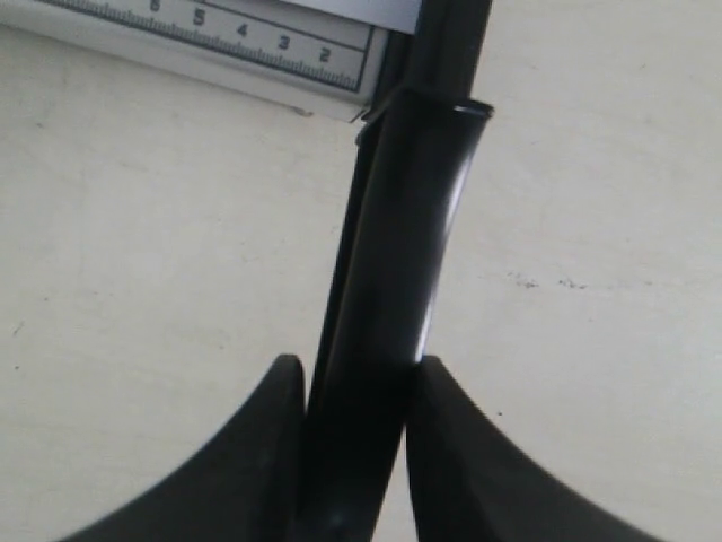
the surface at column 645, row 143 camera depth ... 19.0 cm
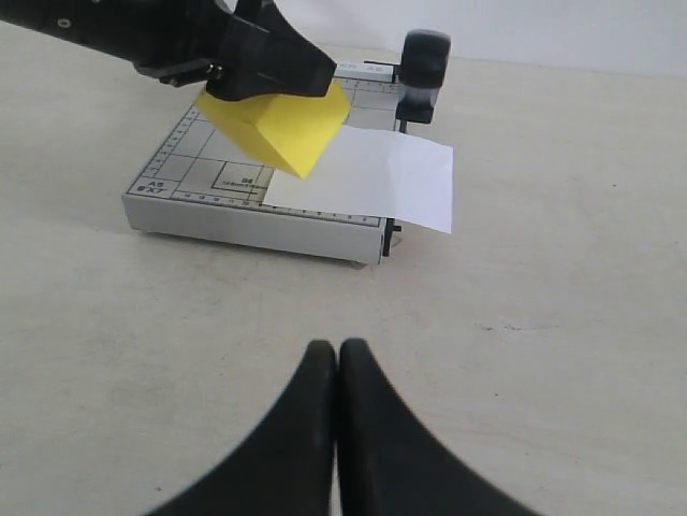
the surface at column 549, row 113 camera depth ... 53.0 cm
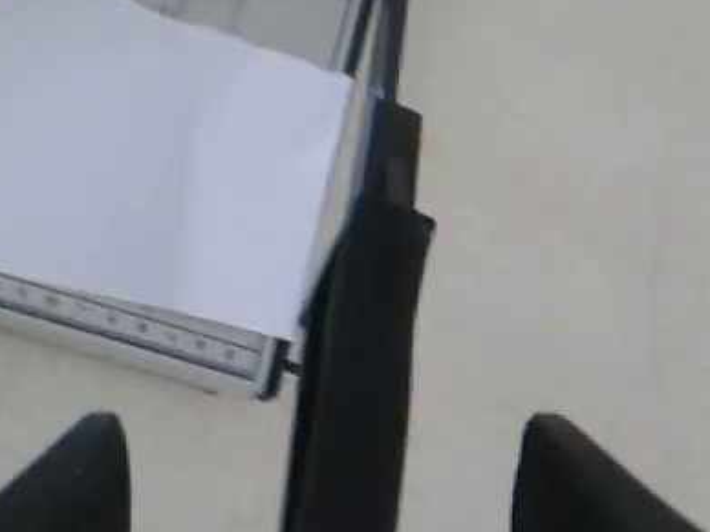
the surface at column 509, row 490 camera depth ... 35.6 cm
